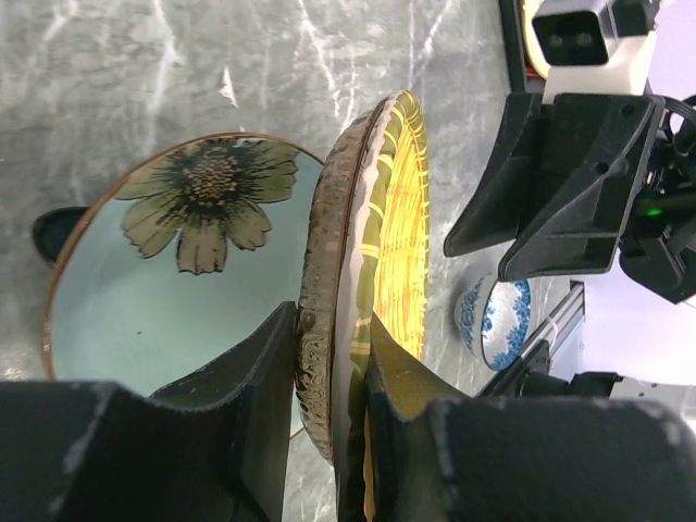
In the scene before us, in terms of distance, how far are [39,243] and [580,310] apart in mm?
889

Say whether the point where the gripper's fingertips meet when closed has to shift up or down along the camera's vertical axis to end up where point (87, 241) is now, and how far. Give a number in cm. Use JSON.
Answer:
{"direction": "up", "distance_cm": 2.7}

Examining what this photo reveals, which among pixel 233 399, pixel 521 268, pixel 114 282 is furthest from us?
pixel 521 268

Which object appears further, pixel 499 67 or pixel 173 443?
pixel 499 67

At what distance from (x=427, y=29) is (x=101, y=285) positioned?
38.1 cm

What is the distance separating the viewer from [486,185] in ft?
0.884

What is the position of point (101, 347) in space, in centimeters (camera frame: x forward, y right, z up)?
(19.9, -11.5, -3.9)

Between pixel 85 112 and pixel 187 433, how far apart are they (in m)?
0.239

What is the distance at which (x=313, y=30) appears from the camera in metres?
0.323

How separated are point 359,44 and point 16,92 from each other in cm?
25.0

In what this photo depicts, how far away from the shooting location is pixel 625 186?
0.797 ft

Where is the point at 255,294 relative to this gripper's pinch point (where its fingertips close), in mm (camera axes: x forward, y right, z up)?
(110, -50, -1)

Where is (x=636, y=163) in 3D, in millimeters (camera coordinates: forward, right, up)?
(237, 163, 56)

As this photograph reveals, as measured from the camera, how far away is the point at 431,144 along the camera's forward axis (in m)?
0.441

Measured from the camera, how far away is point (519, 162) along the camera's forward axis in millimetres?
273

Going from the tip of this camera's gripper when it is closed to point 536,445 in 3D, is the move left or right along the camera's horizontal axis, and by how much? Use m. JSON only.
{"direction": "right", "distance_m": 0.020}

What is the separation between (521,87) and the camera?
0.534 meters

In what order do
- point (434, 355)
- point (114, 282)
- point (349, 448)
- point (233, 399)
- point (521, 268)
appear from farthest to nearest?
point (434, 355) → point (521, 268) → point (114, 282) → point (349, 448) → point (233, 399)

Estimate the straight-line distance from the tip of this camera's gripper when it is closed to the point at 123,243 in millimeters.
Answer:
114

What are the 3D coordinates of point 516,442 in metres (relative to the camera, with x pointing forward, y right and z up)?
(0.031, 0.013, -0.013)

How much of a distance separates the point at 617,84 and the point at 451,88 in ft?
0.738

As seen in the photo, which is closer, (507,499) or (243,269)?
(507,499)

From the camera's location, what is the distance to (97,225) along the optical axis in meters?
0.182

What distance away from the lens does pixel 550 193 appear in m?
0.275

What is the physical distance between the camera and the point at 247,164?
23.2 centimetres

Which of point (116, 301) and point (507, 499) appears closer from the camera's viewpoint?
point (507, 499)

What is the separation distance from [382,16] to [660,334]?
767mm
